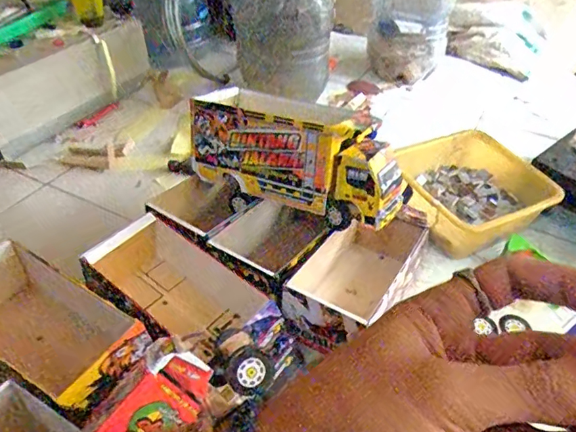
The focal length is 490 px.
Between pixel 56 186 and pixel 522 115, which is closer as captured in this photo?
pixel 56 186

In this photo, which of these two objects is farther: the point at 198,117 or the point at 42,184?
the point at 42,184

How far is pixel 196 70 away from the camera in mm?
1512

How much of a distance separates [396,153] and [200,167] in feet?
1.338

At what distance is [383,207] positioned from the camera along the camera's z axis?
2.288 ft

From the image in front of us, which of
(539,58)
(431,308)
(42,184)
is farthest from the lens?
(539,58)

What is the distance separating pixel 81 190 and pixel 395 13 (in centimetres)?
93.9

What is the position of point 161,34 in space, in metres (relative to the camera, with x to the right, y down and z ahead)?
(-0.346, -0.499, 1.358)

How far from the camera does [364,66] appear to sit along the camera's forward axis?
4.655 feet

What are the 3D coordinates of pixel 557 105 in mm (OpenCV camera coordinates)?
(767, -316, 1337)

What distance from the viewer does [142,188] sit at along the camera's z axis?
116.7 centimetres

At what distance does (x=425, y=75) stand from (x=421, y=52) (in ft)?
0.269

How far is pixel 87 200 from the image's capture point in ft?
3.884

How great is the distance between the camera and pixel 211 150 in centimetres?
79.8

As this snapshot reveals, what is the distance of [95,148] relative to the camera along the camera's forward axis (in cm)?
126.6

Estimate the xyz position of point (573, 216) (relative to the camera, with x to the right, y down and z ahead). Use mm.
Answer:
(553, 2, 907)

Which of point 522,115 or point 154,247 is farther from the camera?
point 522,115

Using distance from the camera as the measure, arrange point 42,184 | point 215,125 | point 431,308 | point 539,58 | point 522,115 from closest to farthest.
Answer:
1. point 431,308
2. point 215,125
3. point 42,184
4. point 522,115
5. point 539,58

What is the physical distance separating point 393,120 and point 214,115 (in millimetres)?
686

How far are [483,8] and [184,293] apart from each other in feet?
4.376

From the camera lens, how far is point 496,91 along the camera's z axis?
4.491 ft

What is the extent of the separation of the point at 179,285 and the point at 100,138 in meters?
0.657

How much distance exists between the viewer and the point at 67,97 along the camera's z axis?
1216 mm
